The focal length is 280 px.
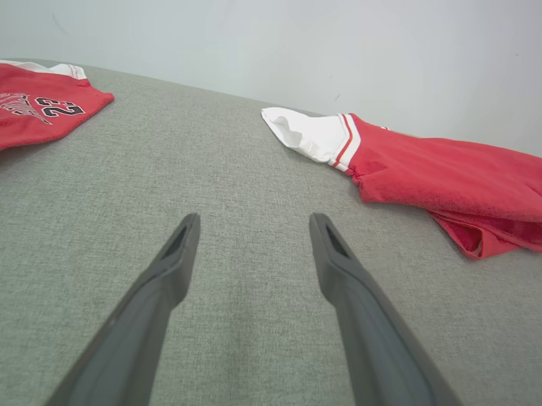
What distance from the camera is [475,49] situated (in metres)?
0.61

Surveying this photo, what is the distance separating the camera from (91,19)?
453 millimetres

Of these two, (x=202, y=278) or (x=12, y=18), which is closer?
(x=202, y=278)

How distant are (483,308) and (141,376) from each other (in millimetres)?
246

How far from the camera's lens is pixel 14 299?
124 millimetres

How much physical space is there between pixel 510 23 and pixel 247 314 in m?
0.81

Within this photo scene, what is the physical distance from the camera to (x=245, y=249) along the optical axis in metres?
0.18

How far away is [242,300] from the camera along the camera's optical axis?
0.532ft

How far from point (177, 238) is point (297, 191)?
16.3 centimetres

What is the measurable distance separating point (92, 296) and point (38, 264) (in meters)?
0.04

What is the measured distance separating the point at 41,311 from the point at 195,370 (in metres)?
0.08

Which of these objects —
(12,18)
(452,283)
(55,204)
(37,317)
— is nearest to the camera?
(37,317)

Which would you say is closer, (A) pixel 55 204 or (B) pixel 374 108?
(A) pixel 55 204

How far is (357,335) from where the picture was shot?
66mm

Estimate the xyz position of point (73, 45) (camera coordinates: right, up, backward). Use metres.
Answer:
(-0.371, 0.297, -0.471)

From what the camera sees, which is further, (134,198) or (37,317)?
(134,198)

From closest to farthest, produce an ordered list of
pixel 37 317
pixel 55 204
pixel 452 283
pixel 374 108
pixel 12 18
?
pixel 37 317 < pixel 55 204 < pixel 452 283 < pixel 12 18 < pixel 374 108

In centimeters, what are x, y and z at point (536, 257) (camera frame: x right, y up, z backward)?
(26.1, -5.4, -28.1)

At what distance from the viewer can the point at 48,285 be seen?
134mm

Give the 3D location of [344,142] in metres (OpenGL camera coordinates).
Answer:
(0.077, 0.064, -0.299)

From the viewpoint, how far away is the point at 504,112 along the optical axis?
71.8 centimetres

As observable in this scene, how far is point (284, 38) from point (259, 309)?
53.4 centimetres

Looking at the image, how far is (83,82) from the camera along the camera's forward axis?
283 mm
